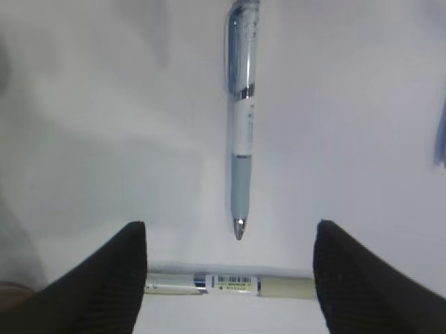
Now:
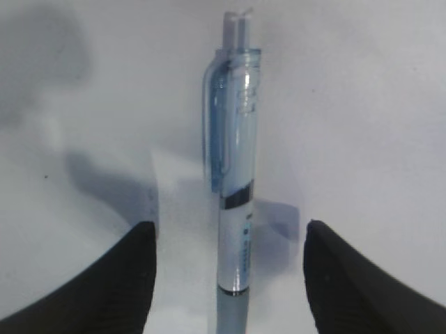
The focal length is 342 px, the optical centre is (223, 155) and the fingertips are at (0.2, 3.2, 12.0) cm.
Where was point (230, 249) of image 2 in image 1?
[240, 126]
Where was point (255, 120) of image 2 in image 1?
[256, 43]
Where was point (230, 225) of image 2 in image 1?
[239, 111]
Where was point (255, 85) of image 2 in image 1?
[255, 21]
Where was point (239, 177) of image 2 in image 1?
[245, 80]
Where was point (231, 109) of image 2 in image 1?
[241, 34]
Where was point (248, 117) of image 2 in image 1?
[251, 41]
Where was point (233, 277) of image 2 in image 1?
[241, 145]
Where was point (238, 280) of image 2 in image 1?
[244, 147]
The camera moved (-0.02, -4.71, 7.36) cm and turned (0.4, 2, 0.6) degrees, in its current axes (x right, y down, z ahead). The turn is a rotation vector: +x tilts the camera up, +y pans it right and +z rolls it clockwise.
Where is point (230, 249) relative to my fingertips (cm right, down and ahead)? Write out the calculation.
Match in image 1: (240, 126)
Lens distortion: small
Without the rotation = (240, 126) rotated by (-0.4, -2, -0.6) degrees = (228, 128)
Shift in y = 128 - 249 = -121 px
Pixels from centre = 128 - 155 = -27 px
Depth = (focal length · move down - pixels from centre · move ahead) / shift = (342 · (-4.71) - (-27) · 7.36) / (-121) = (-1610.82 - (-198.72)) / (-121) = -1412.1 / (-121) = 11.7 cm
Right of the camera = (x - centre x) · depth / focal length = (230 - 223) · 11.7 / 342 = 0.2 cm
Down from the camera = (y - centre y) · depth / focal length = (249 - 155) · 11.7 / 342 = 3.2 cm
Offset = (right, down, depth) - fingertips = (0.2, 3.2, 11.7) - (0.2, 3.2, 12.0) = (0.0, 0.0, -0.3) cm
Would the fingertips close on that exact spot? yes
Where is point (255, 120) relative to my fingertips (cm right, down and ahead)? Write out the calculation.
Match in image 1: (256, 43)
Lens distortion: small
Without the rotation = (256, 43) rotated by (-0.4, -2, -0.6) degrees = (243, 46)
Shift in y = 46 - 120 = -74 px
Pixels from centre = 46 - 155 = -109 px
Depth = (focal length · move down - pixels from centre · move ahead) / shift = (342 · (-4.71) - (-109) · 7.36) / (-74) = (-1610.82 - (-802.24)) / (-74) = -808.58 / (-74) = 10.9 cm
Right of the camera = (x - centre x) · depth / focal length = (255 - 223) · 10.9 / 342 = 1.0 cm
Down from the camera = (y - centre y) · depth / focal length = (120 - 155) · 10.9 / 342 = -1.1 cm
Offset = (right, down, depth) - fingertips = (1.0, -1.1, 10.9) - (0.2, 3.2, 12.0) = (0.8, -4.3, -1.1) cm
Would the fingertips close on that exact spot? no
